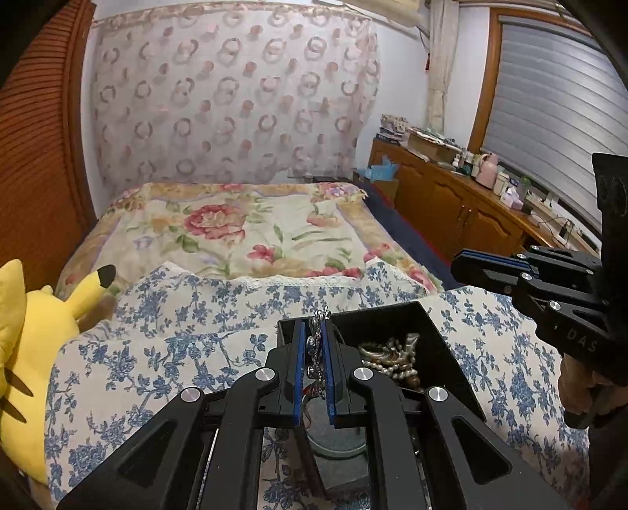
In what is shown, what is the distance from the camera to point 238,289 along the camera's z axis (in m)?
0.60

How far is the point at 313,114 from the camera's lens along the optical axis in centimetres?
164.3

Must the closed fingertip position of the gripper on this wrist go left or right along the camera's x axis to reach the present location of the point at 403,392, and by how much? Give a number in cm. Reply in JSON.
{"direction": "right", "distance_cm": 3.2}

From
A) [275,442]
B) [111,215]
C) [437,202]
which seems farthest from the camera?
[437,202]

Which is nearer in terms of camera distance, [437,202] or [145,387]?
[145,387]

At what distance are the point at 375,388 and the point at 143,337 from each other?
501 mm

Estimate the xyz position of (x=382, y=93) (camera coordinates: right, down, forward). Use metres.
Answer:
(0.601, -1.530, 1.658)

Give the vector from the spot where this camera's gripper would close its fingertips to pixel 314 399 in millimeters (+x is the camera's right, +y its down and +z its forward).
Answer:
(1, 70, 39)

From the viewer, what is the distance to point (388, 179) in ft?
5.63

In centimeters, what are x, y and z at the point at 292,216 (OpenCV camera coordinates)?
(-9.0, -21.1, 99.7)

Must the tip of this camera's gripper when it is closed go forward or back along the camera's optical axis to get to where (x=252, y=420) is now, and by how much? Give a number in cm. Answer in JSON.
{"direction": "back", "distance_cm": 7.2}

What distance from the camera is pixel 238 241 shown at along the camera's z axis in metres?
0.81

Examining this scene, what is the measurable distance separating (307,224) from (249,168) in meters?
1.14

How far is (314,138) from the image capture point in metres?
1.78

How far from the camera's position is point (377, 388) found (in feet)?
0.23

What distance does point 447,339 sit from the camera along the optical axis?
9.61 inches

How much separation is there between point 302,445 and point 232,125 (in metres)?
1.91

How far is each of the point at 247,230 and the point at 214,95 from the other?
4.153 ft

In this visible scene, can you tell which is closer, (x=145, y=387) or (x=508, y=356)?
(x=145, y=387)

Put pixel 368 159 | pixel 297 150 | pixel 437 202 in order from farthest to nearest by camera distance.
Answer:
pixel 368 159 → pixel 297 150 → pixel 437 202

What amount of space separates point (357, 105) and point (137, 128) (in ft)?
5.76

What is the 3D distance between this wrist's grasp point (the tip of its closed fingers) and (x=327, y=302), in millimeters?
484

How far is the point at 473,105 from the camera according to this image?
1262 mm

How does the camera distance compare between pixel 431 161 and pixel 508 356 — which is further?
pixel 431 161

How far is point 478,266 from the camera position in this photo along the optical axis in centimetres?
11.8

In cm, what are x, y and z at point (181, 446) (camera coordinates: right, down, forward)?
(-3.5, 4.8, 4.4)

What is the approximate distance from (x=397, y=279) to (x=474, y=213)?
933 mm
